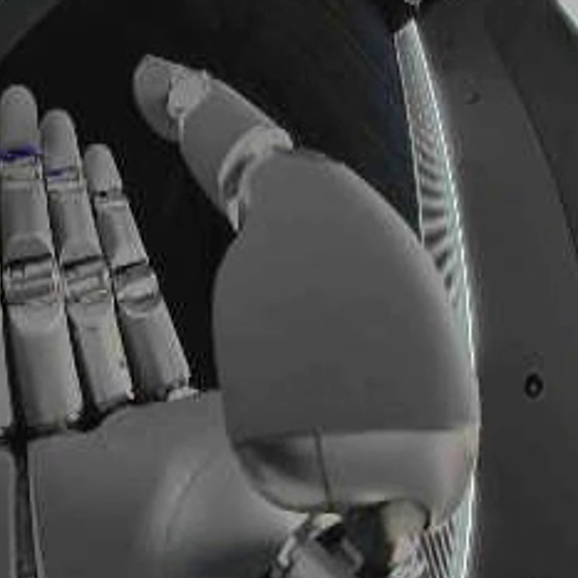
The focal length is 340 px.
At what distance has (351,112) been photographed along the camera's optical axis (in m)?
1.614

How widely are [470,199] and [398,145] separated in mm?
578

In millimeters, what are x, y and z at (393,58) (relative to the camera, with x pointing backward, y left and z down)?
(-2439, -934, -1443)

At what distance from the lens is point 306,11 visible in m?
1.446

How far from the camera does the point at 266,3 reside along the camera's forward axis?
1195mm

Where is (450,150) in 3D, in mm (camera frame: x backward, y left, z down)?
(-1907, -1026, -625)

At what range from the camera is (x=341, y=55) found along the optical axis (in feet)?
5.434

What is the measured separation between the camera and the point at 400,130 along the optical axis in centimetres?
217.0

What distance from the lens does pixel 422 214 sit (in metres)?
1.961

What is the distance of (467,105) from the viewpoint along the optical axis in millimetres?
1865

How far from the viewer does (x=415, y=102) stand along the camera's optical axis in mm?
2244

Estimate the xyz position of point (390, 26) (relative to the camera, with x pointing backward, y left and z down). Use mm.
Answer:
(-2585, -1024, -1804)

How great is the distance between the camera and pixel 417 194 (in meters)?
2.055
